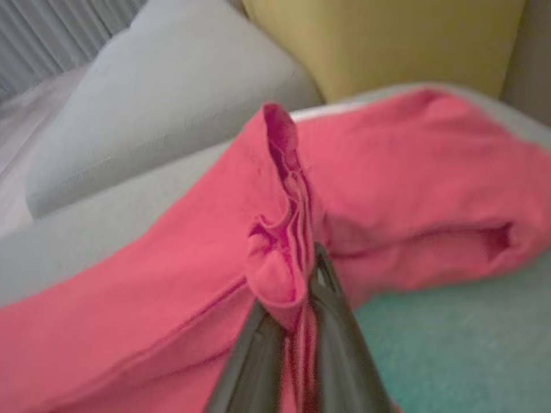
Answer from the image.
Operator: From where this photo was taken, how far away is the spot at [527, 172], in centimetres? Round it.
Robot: 14
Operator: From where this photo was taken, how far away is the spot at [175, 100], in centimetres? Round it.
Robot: 51
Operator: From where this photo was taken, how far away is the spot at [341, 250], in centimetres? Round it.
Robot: 14
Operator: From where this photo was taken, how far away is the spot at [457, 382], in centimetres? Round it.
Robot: 11
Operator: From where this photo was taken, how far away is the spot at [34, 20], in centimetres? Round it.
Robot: 278
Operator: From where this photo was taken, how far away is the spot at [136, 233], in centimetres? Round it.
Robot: 24
